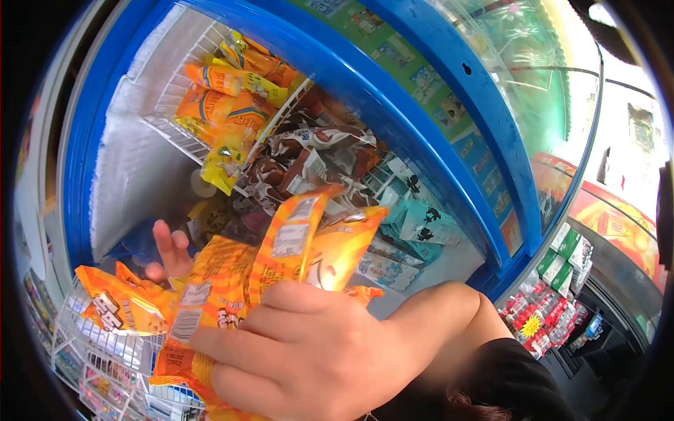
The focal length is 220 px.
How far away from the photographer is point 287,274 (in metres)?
0.140

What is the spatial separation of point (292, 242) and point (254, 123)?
0.252 m

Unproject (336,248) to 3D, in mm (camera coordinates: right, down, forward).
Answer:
(-5, 23, 150)

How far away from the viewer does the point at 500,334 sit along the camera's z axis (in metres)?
0.185

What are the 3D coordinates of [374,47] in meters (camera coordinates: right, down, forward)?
(0.025, -0.137, 0.135)

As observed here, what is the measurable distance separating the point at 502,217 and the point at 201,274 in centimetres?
35.7

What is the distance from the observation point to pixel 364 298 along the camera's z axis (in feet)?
0.531

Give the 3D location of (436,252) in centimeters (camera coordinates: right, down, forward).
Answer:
(20.0, 8.1, 43.2)

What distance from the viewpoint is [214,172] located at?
287 millimetres

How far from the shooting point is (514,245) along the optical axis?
0.931 ft

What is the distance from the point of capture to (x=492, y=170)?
20.1cm

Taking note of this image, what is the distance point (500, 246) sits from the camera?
269 millimetres

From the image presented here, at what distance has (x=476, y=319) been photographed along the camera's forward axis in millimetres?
205

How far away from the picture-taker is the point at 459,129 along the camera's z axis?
0.573ft

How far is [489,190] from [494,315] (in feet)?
0.525

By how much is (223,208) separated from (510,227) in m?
0.775
